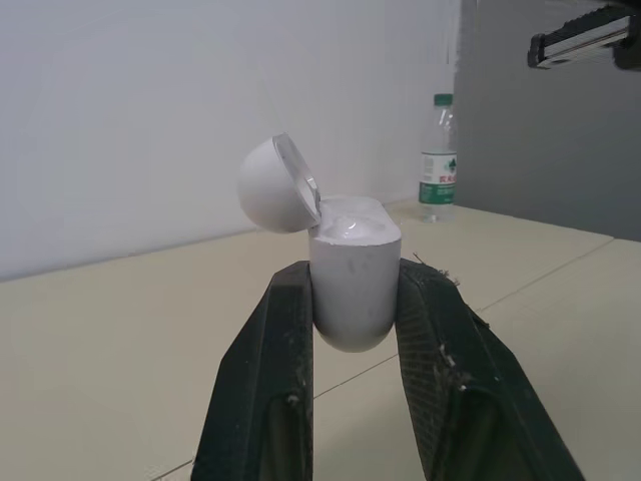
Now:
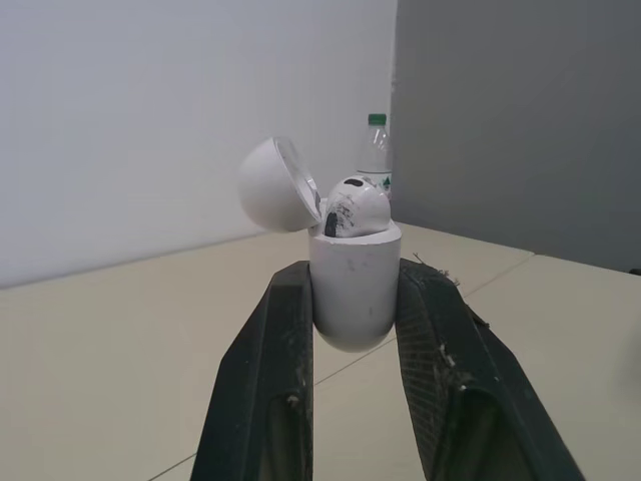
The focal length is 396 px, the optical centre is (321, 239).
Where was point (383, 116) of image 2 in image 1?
[449, 96]
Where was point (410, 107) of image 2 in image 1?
[476, 87]
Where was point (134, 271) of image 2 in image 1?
[208, 247]
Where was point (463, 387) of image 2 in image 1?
on the gripper
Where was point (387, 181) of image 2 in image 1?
[452, 163]
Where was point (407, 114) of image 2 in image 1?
[472, 94]
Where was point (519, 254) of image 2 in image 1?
[594, 238]
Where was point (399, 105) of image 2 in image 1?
[464, 85]
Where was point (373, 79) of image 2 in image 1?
[437, 58]
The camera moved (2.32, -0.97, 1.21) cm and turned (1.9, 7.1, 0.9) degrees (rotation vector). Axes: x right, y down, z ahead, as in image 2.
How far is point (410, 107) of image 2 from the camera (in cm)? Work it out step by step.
Same point in image 1: (476, 87)
Lens distortion: small
Corrected for the turn = (476, 87) rotated by (-1.9, -7.1, -0.9) degrees = (418, 105)
Shift in x = 418 - 410 = 8 px, too small to triangulate
Depth by eye ≈ 85.7 cm
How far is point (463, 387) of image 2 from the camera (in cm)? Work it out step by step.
Same point in image 1: it moves with the camera, so can't triangulate
Depth by eye ≈ 5.9 cm
